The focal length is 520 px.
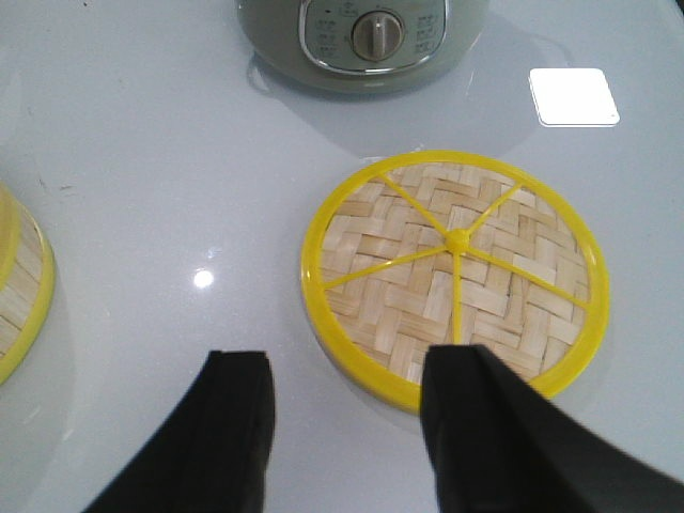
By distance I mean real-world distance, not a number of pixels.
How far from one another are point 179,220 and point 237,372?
35.6 centimetres

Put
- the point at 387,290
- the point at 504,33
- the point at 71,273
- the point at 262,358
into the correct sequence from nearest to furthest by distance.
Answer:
the point at 262,358, the point at 387,290, the point at 71,273, the point at 504,33

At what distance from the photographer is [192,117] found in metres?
0.496

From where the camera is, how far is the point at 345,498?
32.0cm

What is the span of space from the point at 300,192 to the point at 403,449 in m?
0.220

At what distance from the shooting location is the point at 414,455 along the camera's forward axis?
0.333 m

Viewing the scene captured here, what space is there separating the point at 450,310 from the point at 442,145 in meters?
0.185

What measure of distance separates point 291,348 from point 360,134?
215 mm

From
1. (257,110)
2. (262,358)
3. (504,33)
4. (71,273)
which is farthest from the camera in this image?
(504,33)

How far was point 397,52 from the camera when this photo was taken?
0.436m

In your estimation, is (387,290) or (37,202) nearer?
(387,290)

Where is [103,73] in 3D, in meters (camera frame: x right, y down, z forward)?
(-0.234, -0.170, 0.529)

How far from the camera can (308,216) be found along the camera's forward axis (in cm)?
43.4

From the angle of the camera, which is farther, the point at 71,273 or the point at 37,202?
the point at 37,202

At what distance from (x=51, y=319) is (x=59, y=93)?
0.246m

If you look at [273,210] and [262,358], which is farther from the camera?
[273,210]

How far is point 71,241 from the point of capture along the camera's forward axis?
1.380ft

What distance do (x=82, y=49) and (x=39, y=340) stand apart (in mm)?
324

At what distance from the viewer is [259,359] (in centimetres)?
10.1

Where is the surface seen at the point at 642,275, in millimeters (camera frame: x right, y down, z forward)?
(232, 24, 404)

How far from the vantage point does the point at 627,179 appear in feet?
1.492

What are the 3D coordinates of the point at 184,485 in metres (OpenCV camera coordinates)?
(-0.021, 0.032, 0.071)

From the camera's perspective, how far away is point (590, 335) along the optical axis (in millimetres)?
354
